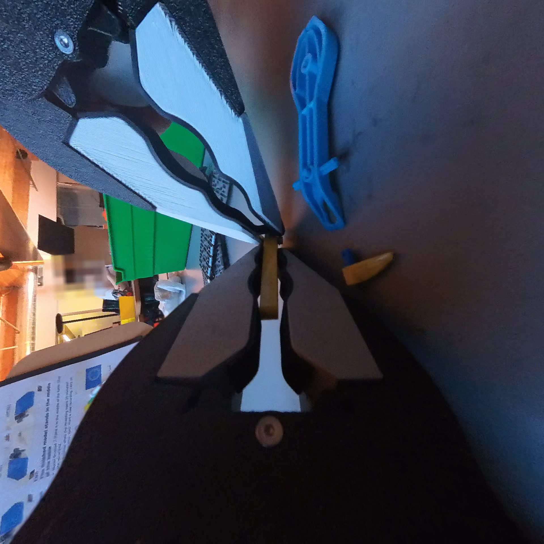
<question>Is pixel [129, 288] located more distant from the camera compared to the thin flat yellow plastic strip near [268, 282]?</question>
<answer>Yes.</answer>
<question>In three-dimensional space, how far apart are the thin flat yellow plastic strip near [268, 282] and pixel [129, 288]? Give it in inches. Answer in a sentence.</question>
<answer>The distance from the thin flat yellow plastic strip near [268, 282] to pixel [129, 288] is 96.5 inches.</answer>
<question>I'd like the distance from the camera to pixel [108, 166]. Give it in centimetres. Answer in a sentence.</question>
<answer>The range from the camera to pixel [108, 166] is 10.3 centimetres.</answer>
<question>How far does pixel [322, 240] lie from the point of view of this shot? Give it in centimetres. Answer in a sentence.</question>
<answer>Seen from the camera, pixel [322, 240] lies at a depth of 12.2 centimetres.</answer>
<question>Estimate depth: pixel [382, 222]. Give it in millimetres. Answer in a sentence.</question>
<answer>Along the camera's viewing axis, pixel [382, 222] is 93 millimetres out.</answer>
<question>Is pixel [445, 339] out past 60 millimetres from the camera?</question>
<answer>Yes.</answer>
